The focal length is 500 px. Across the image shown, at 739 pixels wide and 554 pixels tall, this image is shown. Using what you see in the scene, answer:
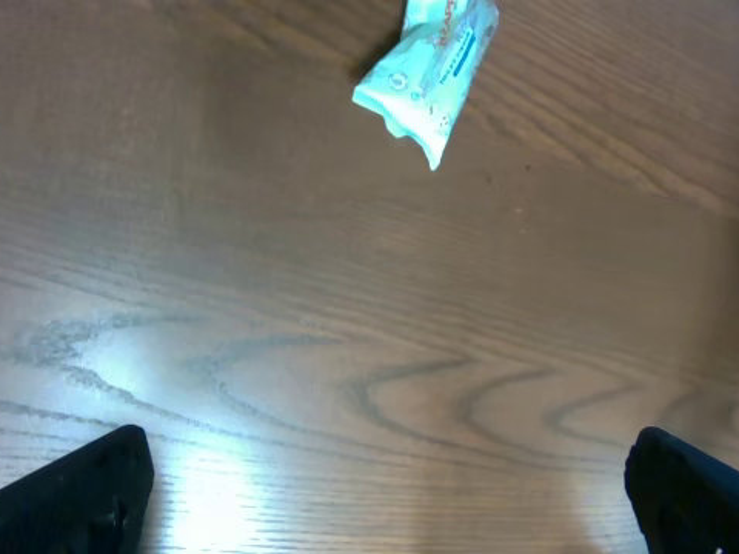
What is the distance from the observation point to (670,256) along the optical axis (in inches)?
18.53

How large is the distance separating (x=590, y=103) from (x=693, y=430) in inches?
14.10

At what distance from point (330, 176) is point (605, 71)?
0.262m

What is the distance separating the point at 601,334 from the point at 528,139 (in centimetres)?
19.3

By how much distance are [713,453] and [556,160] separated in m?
0.379

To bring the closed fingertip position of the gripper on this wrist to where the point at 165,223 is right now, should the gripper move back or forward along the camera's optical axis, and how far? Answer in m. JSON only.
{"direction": "forward", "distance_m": 0.233}

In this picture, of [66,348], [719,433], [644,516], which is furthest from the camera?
[719,433]

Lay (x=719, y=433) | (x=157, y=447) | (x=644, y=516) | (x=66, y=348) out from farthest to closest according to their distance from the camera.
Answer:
(x=719, y=433) → (x=157, y=447) → (x=66, y=348) → (x=644, y=516)

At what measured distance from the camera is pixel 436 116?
1.127 ft

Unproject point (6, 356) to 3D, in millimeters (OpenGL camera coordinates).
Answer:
(-221, -48, -310)

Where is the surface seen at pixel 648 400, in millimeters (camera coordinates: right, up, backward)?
(278, -123, -485)

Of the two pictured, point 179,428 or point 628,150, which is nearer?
point 179,428

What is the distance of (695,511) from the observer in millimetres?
73

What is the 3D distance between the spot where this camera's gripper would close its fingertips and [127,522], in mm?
47

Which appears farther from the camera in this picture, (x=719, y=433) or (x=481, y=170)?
(x=719, y=433)

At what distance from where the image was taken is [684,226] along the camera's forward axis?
0.472 m

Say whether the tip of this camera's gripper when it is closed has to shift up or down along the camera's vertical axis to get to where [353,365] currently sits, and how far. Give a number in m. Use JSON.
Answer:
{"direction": "down", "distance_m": 0.033}

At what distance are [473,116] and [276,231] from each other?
0.177 meters

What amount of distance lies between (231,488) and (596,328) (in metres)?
0.338

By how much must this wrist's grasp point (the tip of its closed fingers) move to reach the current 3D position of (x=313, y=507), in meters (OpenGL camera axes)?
(-0.046, -0.144, -0.292)

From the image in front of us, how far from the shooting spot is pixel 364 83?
32.9cm

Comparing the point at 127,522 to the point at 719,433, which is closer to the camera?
the point at 127,522

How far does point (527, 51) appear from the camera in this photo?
0.394 m

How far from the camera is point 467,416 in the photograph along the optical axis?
420 mm

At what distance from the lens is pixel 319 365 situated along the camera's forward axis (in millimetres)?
374

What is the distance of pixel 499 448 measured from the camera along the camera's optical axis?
43.5cm

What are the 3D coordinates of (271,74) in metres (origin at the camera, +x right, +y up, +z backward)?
(-0.065, 0.135, -0.336)
